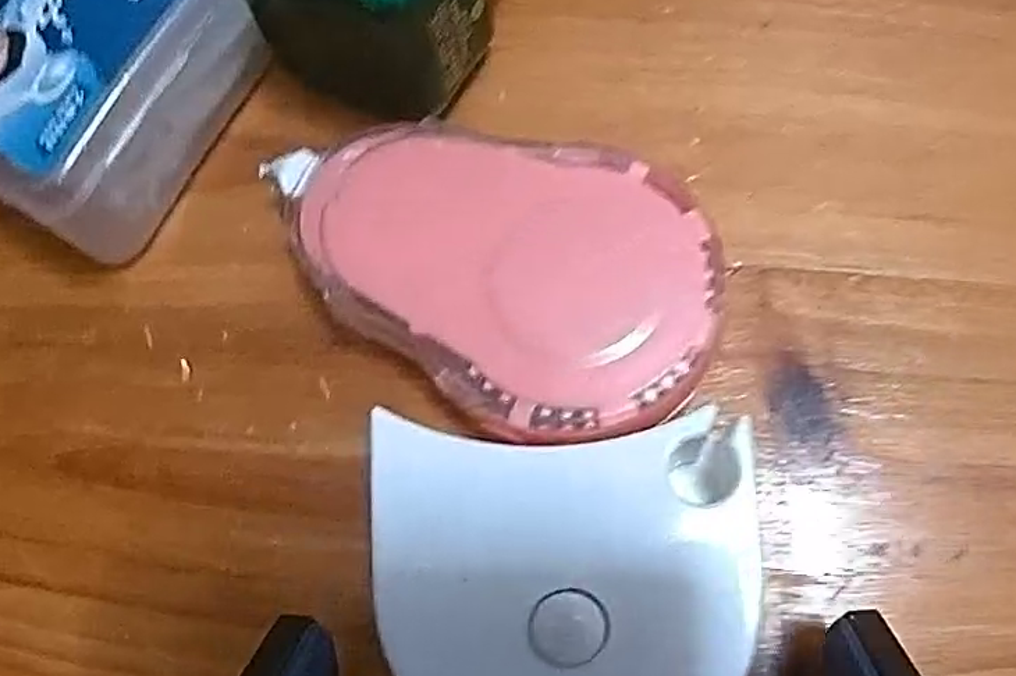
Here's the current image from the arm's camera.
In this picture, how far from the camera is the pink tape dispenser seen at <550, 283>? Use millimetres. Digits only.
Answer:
121
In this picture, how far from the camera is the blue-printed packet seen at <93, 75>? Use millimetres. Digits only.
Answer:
116
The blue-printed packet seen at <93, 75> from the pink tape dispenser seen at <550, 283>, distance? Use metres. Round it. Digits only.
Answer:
0.08
